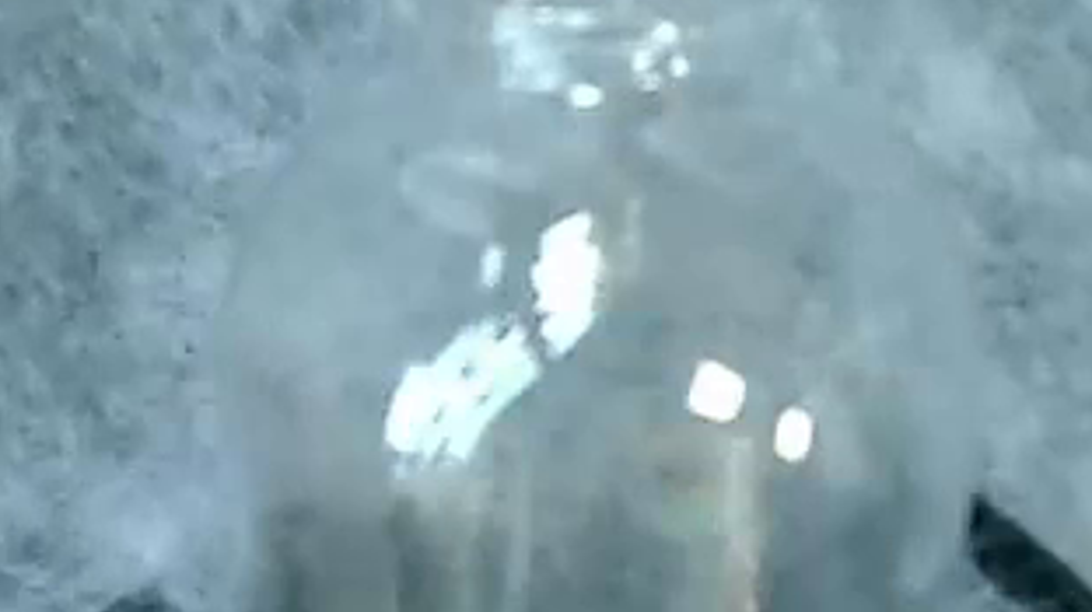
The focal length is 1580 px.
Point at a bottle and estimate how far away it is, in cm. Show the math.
Position in the image: (603, 330)
Endpoints: (244, 444), (975, 434)
Span in pixels = sqrt((975 - 244)^2 + (444 - 434)^2) = 731 px
Physical span ≈ 5.1 cm
Distance from the camera = focal length * physical span / span in pixels = 1580 * 5.1 / 731 = 11.0 cm
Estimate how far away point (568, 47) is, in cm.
10.3
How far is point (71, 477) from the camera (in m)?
0.122
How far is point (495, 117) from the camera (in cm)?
10.5
